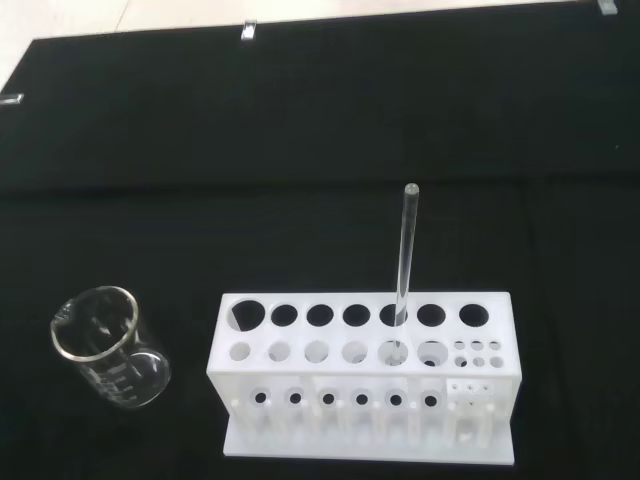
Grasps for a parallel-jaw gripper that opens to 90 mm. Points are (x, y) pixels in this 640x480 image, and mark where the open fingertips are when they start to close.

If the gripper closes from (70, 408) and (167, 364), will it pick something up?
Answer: No

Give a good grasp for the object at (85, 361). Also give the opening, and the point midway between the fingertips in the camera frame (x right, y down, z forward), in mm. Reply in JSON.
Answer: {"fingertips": [[58, 374], [155, 306]], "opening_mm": 90, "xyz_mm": [-177, 82, 507]}

